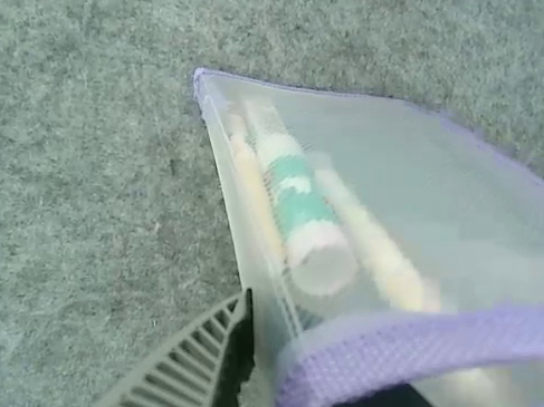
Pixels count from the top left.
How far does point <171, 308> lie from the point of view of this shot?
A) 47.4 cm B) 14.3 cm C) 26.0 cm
C)
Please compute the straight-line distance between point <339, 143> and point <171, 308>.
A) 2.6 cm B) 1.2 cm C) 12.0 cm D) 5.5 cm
C)
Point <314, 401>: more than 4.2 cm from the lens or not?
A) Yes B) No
A)
